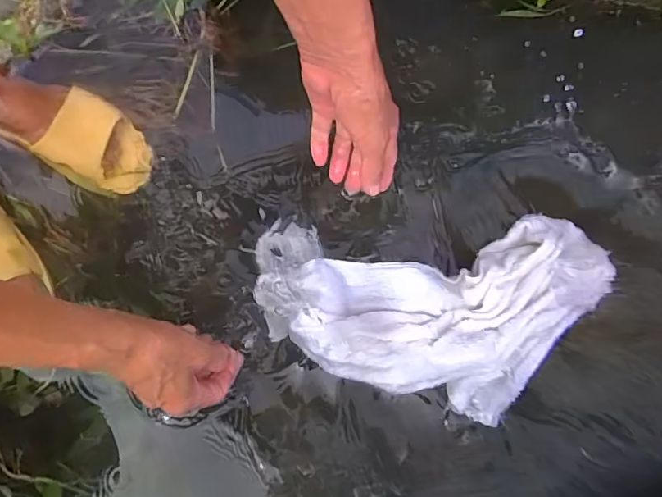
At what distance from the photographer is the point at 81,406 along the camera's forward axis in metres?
0.430

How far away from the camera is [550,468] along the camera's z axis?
1.309 feet

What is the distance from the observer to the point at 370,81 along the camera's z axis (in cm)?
32.6

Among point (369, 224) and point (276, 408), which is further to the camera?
point (369, 224)

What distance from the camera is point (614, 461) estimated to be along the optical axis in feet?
1.328

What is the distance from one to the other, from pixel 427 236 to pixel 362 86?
0.570ft

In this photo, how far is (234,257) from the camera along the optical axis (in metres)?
0.445

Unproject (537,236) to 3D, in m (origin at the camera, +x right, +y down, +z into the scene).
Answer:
(0.196, -0.011, 0.459)

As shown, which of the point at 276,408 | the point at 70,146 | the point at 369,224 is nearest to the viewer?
the point at 276,408

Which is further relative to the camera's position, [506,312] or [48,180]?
[48,180]

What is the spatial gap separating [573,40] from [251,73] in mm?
354

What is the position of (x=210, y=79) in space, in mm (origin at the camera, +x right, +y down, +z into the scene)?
(-136, -188, 519)

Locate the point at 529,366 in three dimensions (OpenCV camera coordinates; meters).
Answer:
(0.178, 0.106, 0.435)

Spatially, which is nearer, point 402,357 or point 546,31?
point 402,357

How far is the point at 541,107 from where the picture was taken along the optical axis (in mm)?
480

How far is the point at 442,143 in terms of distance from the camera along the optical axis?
46.6 centimetres

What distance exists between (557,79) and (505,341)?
26.3cm

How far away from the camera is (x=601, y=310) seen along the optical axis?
450mm

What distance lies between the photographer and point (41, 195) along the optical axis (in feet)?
1.589

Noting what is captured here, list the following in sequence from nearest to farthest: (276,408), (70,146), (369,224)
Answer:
(276,408) < (369,224) < (70,146)

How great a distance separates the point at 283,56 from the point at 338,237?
254 millimetres

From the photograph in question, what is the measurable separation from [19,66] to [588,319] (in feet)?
2.136

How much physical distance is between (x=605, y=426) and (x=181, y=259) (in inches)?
15.70
